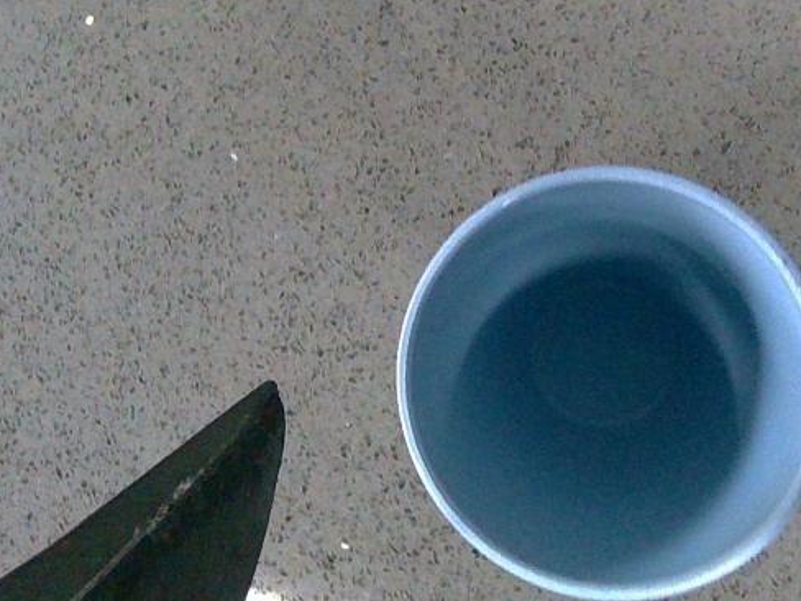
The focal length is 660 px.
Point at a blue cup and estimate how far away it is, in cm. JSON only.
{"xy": [613, 370], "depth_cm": 21.6}
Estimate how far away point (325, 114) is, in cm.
24.8
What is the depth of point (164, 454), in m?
0.24
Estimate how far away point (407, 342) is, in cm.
12.1
